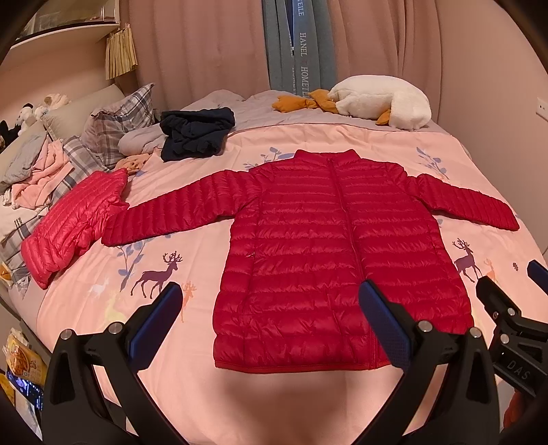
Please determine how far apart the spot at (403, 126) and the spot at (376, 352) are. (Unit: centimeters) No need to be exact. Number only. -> 86
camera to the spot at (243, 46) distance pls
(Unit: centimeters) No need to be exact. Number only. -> 104
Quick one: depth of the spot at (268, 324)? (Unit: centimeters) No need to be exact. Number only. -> 25
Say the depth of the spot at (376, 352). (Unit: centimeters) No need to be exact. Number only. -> 20
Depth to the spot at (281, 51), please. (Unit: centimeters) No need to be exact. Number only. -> 105
